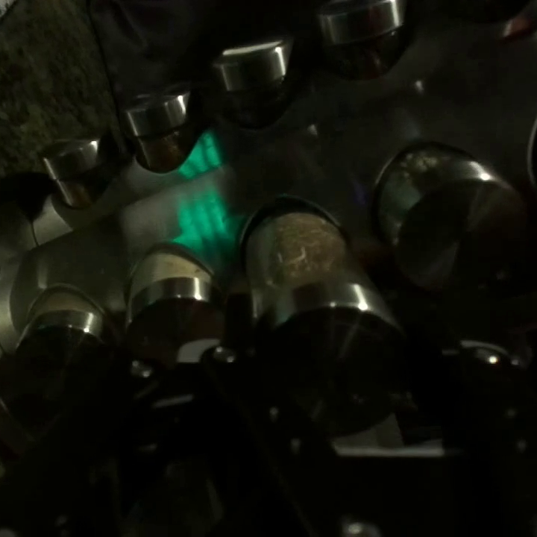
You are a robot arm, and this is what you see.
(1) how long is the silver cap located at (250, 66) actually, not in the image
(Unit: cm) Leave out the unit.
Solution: 3.8
